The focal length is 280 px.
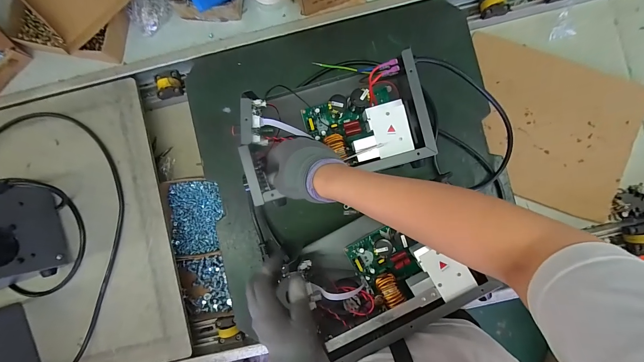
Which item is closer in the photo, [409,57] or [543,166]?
[409,57]

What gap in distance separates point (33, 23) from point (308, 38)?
577 mm

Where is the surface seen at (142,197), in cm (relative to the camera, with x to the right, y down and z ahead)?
(-38.1, 3.5, 58.7)

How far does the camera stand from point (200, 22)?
588 millimetres

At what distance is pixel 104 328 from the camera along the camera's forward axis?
56.7 cm

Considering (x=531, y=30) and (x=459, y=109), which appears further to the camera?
(x=531, y=30)

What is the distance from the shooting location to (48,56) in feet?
1.98

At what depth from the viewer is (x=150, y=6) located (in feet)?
1.88

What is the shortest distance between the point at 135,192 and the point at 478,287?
2.156 feet

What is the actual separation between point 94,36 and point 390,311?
0.74 metres

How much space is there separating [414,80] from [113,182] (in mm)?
614

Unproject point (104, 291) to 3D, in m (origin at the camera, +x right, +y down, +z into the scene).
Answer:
(-0.449, 0.229, 0.572)

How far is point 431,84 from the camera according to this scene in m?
0.53

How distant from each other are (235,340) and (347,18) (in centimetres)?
70.8

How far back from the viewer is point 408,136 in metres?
0.41

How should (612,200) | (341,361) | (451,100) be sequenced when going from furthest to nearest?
1. (612,200)
2. (451,100)
3. (341,361)

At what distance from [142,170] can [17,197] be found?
0.667 feet

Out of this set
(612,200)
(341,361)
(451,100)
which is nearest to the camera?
(341,361)

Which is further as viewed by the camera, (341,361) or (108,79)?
(108,79)

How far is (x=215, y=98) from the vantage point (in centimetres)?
56.7

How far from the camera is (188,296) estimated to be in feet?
2.06

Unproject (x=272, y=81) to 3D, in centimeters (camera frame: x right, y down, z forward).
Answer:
(-10.4, -20.8, 57.8)

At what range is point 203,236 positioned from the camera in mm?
631
